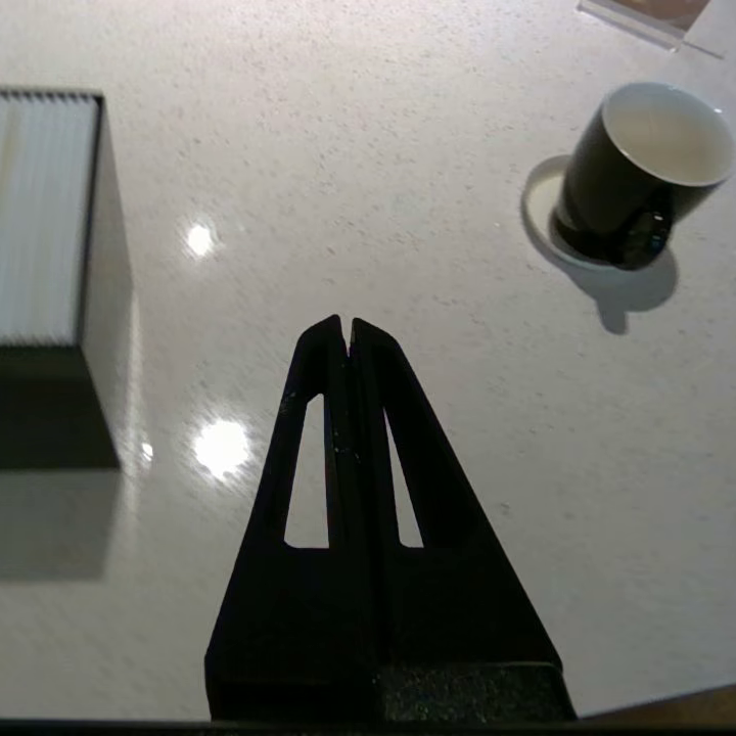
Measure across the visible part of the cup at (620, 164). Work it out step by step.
True size: about 8.2 cm
Edges: (580, 140), (693, 208)
Apparent size = sqrt((693 - 580)^2 + (208 - 140)^2) = 132 px
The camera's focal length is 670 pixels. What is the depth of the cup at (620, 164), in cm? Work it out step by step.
Depth = focal length * true size / apparent size = 670 * 8.2 / 132 = 41.6 cm
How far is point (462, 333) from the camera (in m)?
0.449
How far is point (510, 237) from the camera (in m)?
0.489
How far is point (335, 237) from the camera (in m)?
0.474
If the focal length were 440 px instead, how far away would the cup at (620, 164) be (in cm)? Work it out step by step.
Depth = focal length * true size / apparent size = 440 * 8.2 / 132 = 27.3 cm
